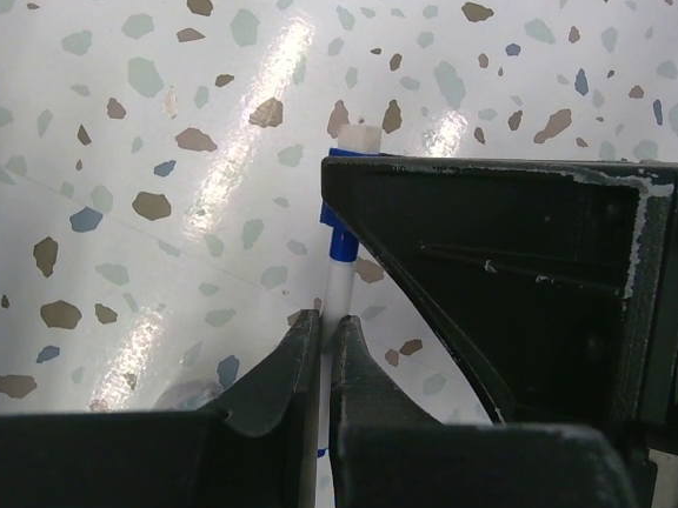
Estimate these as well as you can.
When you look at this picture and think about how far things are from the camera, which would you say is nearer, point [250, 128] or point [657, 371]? Point [657, 371].
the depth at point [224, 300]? About 0.248 m.
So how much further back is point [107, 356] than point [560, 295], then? About 0.143 m.
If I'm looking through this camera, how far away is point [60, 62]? About 0.230 m.
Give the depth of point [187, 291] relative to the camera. About 0.245 m.
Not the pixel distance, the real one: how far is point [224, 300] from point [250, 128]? About 0.093 m.
